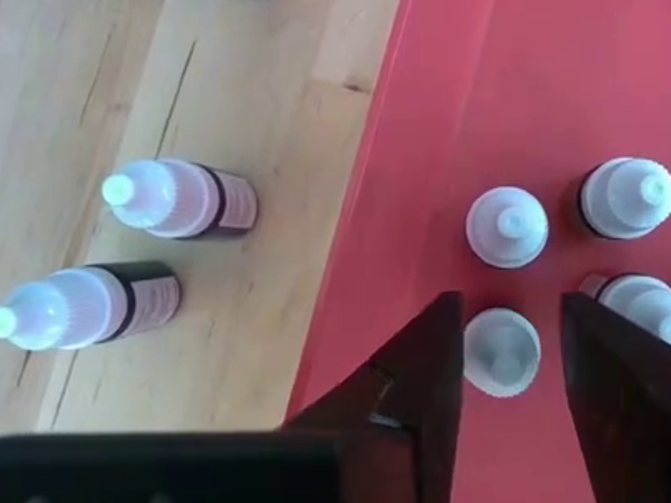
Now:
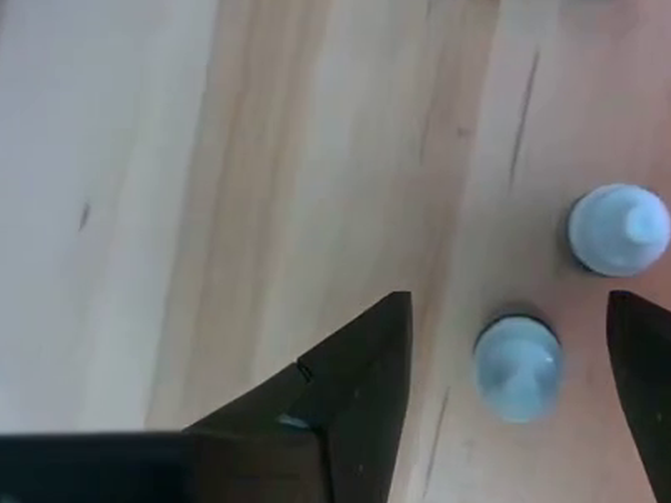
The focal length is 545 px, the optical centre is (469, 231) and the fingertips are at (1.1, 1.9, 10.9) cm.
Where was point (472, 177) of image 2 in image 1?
[125, 142]
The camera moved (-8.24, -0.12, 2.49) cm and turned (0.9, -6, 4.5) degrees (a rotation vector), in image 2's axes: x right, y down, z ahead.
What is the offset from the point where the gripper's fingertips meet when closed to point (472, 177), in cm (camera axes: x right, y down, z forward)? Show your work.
Match in image 1: (125, 142)
Lens distortion: small
Corrected for the turn = (125, 142) rotated by (-0.9, 6, -4.5) degrees = (196, 179)
Shift in x = 196 - 472 = -276 px
Pixels from centre = 196 - 469 = -273 px
Depth = (focal length × move right - pixels from centre × move ahead) / shift = (545 × (-8.24) - (-273) × 2.49) / (-276) = (-4490.8 - (-679.77)) / (-276) = -3811.03 / (-276) = 13.8 cm
Right of the camera = (x - centre x) × depth / focal length = (472 - 469) × 13.8 / 545 = 0.1 cm
Down from the camera = (y - centre y) × depth / focal length = (177 - 231) × 13.8 / 545 = -1.4 cm
From the fingertips = (right, down, depth) - fingertips = (0.1, -1.4, 13.8) - (1.1, 1.9, 10.9) = (-1.0, -3.3, 2.9) cm
Between the fingers? no
